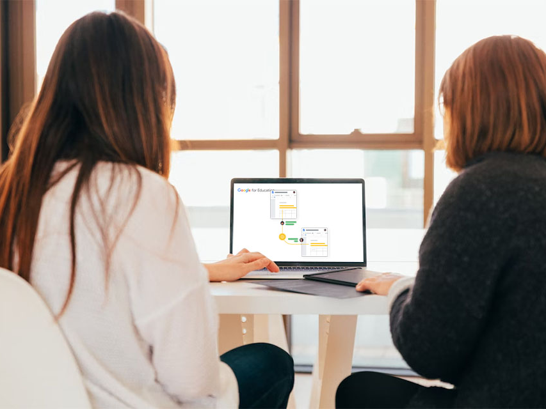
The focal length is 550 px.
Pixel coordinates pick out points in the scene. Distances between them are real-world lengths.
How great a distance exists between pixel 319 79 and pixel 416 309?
77.2 inches

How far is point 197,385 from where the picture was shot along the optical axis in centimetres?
86

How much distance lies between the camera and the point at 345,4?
8.75 feet

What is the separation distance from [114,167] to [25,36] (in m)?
2.21

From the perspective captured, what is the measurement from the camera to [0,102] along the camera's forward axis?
8.44 feet

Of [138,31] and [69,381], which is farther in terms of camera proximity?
[138,31]

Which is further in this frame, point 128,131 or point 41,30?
point 41,30

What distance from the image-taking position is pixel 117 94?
0.90m

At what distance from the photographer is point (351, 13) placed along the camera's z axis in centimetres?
266

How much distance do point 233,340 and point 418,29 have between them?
173 cm

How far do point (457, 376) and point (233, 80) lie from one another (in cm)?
207

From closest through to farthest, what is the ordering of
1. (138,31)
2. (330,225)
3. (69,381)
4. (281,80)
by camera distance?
(69,381)
(138,31)
(330,225)
(281,80)

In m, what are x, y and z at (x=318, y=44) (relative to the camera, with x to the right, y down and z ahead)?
(0.22, -0.77, 2.64)

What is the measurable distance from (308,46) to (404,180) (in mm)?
802

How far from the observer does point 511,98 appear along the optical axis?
93 centimetres

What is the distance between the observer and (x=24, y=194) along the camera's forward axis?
84 centimetres

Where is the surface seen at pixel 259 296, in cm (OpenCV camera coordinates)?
(-3, 20, 120)

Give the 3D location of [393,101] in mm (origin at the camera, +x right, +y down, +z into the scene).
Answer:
(574, -490, 2644)

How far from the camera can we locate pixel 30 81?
2668 mm

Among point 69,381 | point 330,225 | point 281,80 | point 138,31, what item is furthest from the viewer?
point 281,80

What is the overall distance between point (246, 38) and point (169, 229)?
2042mm

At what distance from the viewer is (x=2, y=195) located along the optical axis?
0.87 meters
